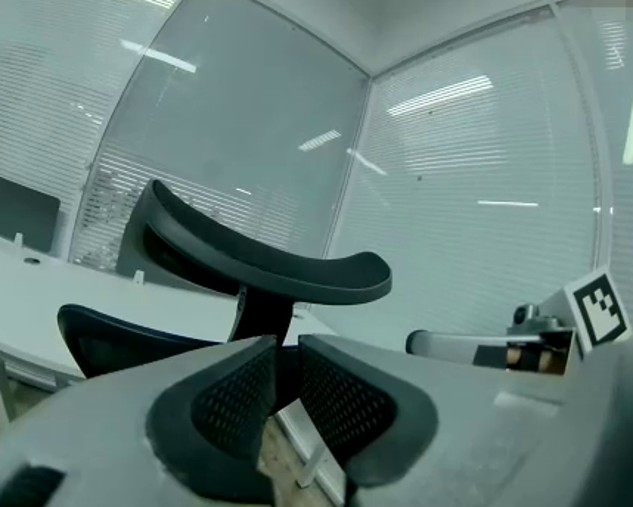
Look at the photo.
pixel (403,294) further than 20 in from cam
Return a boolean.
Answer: true
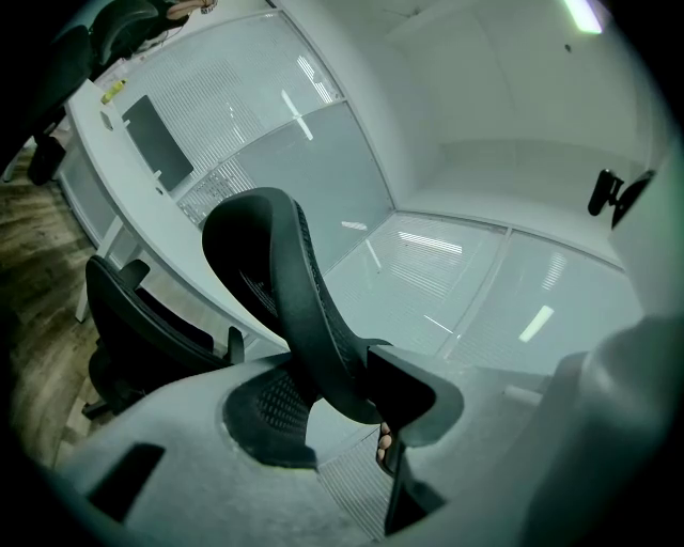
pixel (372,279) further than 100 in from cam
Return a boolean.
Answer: false
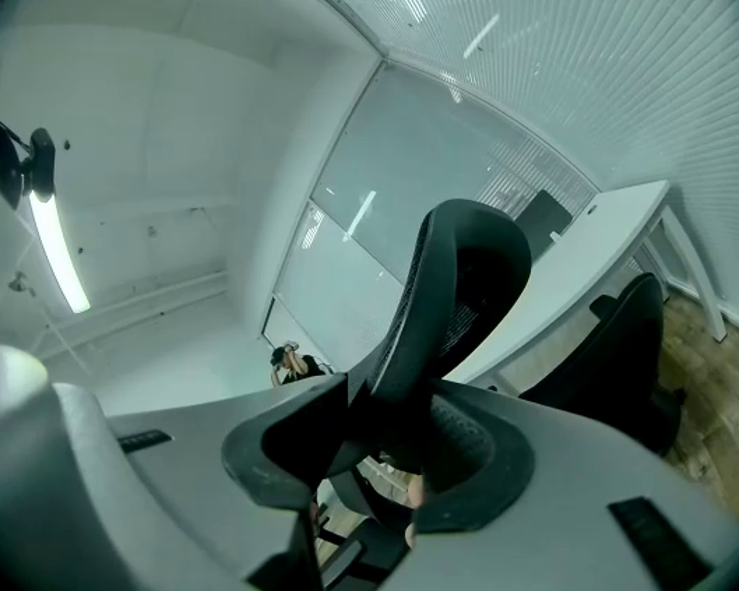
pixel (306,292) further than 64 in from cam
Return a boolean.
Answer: true
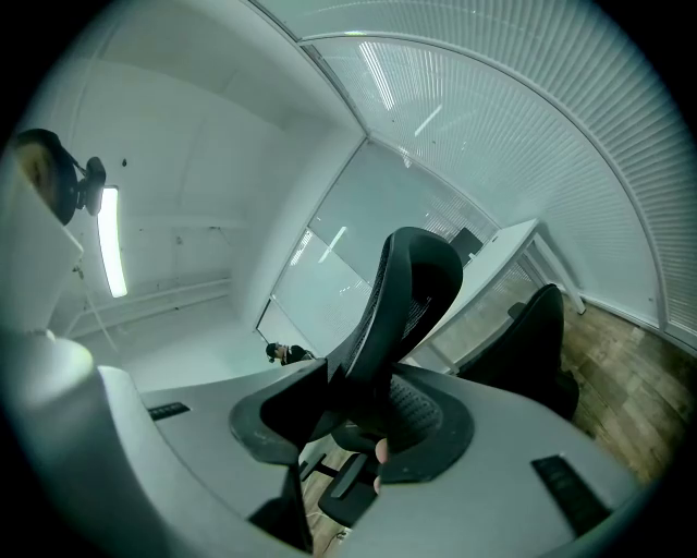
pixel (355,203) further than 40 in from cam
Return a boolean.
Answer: true
